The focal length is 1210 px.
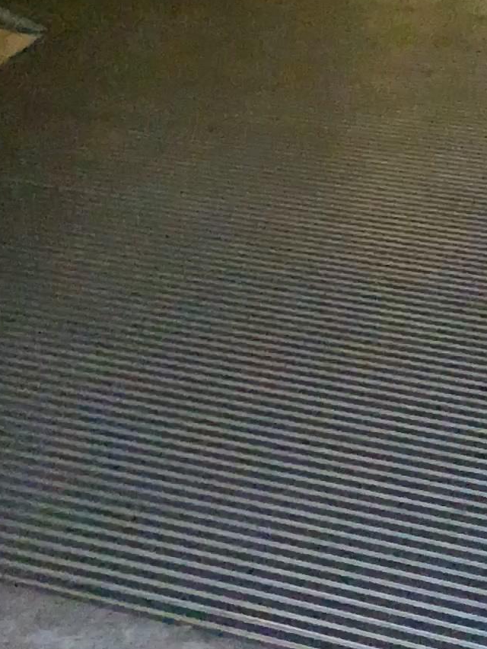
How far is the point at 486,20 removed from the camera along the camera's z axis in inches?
176

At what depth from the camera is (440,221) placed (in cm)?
315

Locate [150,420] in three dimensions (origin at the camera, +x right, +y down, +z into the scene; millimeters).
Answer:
(-187, 190, 2426)

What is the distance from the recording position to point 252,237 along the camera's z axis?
306 centimetres

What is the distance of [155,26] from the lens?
4330 millimetres

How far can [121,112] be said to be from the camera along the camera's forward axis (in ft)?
12.1

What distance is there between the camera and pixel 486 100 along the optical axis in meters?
3.83

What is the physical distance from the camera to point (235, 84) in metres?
3.91

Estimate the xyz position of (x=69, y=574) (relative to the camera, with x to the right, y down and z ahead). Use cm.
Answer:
(-29, 42, 205)

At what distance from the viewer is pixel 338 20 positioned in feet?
14.5

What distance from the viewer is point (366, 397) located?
2.51 m

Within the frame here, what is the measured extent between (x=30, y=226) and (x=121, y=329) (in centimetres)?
53

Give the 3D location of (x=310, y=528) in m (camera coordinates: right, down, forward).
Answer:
(0.12, 0.36, 2.17)
